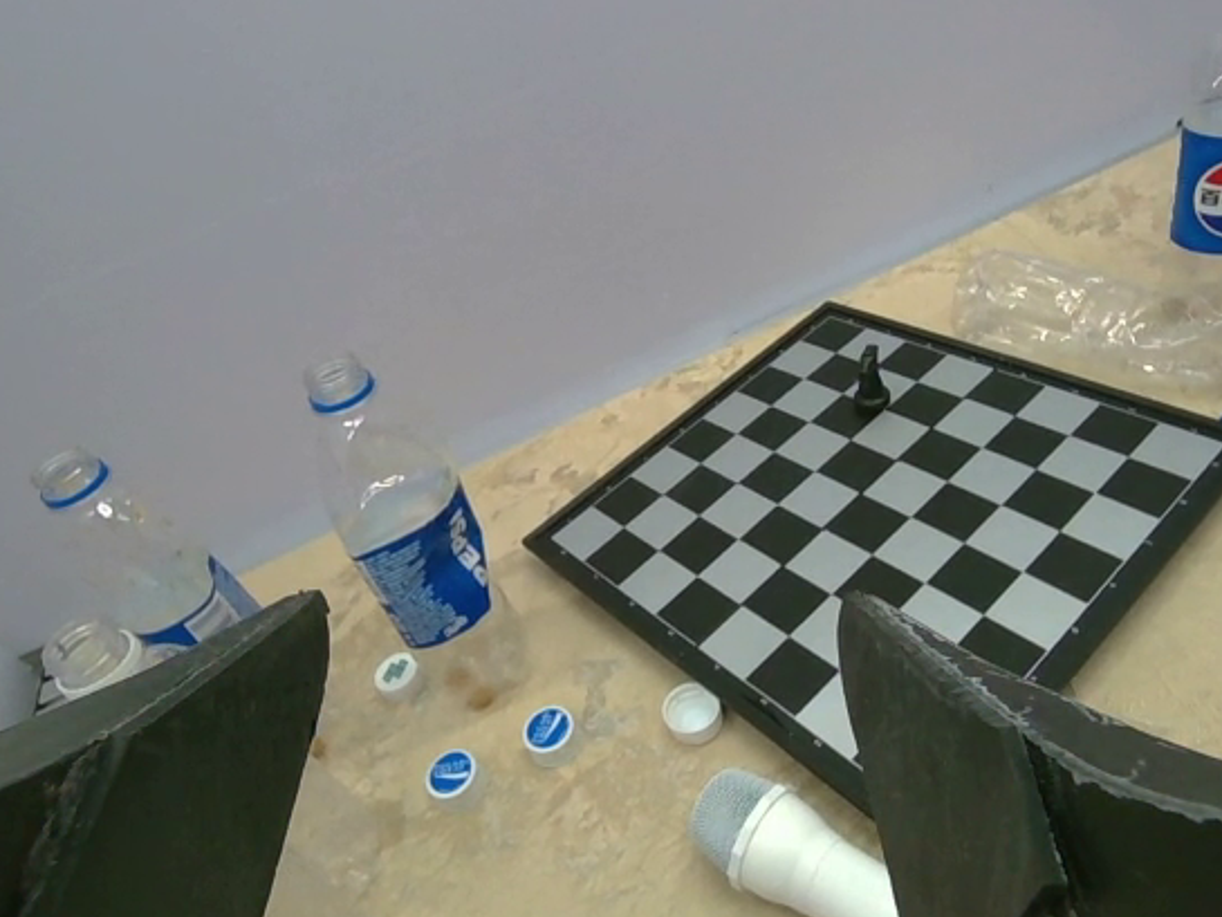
Q1. Would 'it's to the right of the bottle seen at 162,586' be a correct hint for locating the white cap seen at 691,709 in this photo?
A1. yes

Q2. If the image is given a quarter turn counterclockwise, would the bottle seen at 162,586 end up above or below the white cap seen at 691,709?
A2. below

